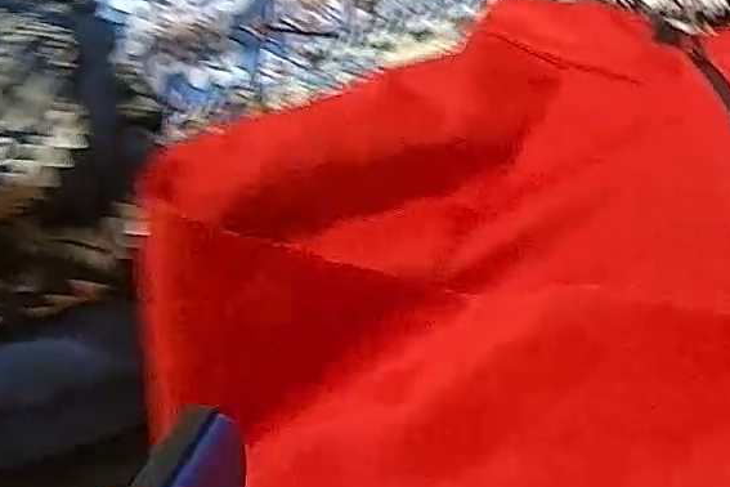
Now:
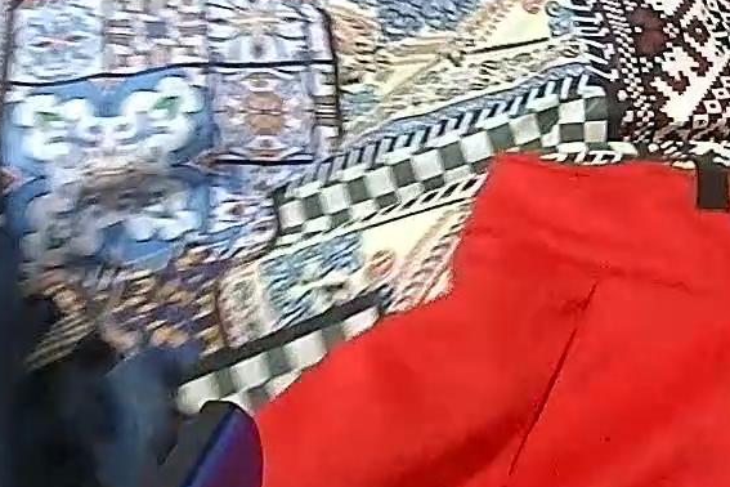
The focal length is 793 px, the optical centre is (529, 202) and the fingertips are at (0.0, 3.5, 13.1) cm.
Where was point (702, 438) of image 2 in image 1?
[642, 176]
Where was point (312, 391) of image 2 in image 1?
[320, 107]
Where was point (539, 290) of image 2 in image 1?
[511, 70]
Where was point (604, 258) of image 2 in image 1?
[568, 57]
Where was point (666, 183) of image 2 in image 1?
[625, 19]
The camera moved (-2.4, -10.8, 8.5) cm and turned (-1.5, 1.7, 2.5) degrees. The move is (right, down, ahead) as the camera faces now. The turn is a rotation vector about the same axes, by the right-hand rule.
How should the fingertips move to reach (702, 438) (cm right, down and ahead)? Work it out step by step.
In image 1: (642, 176)
Lens distortion: small
Corrected for the turn = (642, 176) rotated by (1.5, -1.7, -2.5) degrees = (617, 151)
Parallax in y = 151 − 438 = -287 px
Pixels from centre = 151 − 202 = -51 px
Depth = (focal length × move down − pixels from centre × move ahead) ÷ parallax = (793 × (-10.8) − (-51) × 8.5) ÷ (-287) = (-8564.4 − (-433.5)) ÷ (-287) = -8130.9 ÷ (-287) = 28.3 cm
Right of the camera ≈ 6.5 cm
Down from the camera ≈ 8.8 cm
Offset = (right, down, depth) − fingertips = (6.5, 8.8, 28.3) − (0.0, 3.5, 13.1) = (6.5, 5.3, 15.2) cm
Between the fingers? no
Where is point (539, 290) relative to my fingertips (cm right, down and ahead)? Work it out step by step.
In image 1: (511, 70)
Lens distortion: small
Corrected for the turn = (511, 70) rotated by (1.5, -1.7, -2.5) degrees = (481, 50)
Parallax in y = 50 − 290 = -240 px
Pixels from centre = 50 − 202 = -152 px
Depth = (focal length × move down − pixels from centre × move ahead) ÷ parallax = (793 × (-10.8) − (-152) × 8.5) ÷ (-240) = (-8564.4 − (-1292)) ÷ (-240) = -7272.4 ÷ (-240) = 30.3 cm
Right of the camera = (x − centre x) × depth ÷ focal length = (539 − 529) × 30.3 ÷ 793 = 0.4 cm
Down from the camera = (y − centre y) × depth ÷ focal length = (290 − 202) × 30.3 ÷ 793 = 3.4 cm
Offset = (right, down, depth) − fingertips = (0.4, 3.4, 30.3) − (0.0, 3.5, 13.1) = (0.4, -0.1, 17.2) cm
Between the fingers? no
